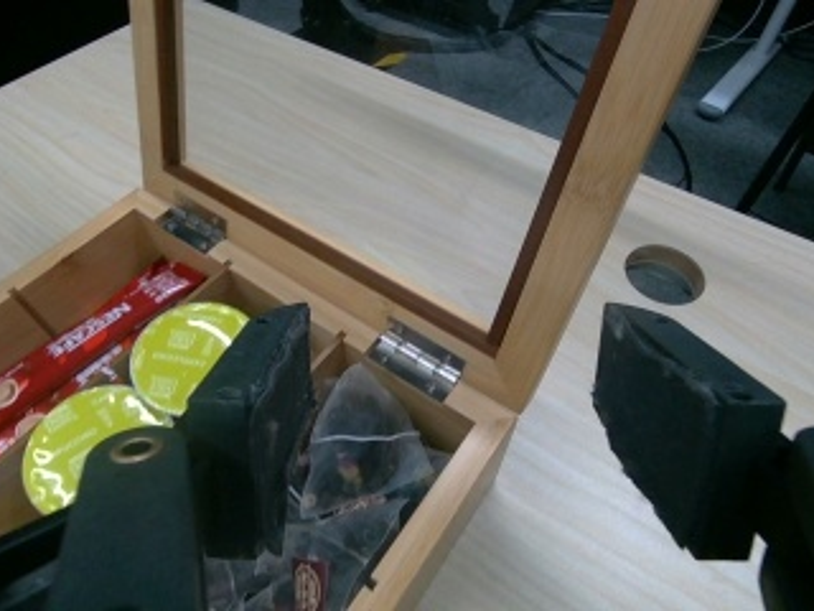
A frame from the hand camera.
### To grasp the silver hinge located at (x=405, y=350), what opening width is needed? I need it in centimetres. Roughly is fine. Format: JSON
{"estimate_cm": 2}

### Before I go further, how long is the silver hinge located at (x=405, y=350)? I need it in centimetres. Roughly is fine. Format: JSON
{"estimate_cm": 4}

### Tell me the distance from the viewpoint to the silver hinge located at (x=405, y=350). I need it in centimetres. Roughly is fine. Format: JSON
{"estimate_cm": 23}

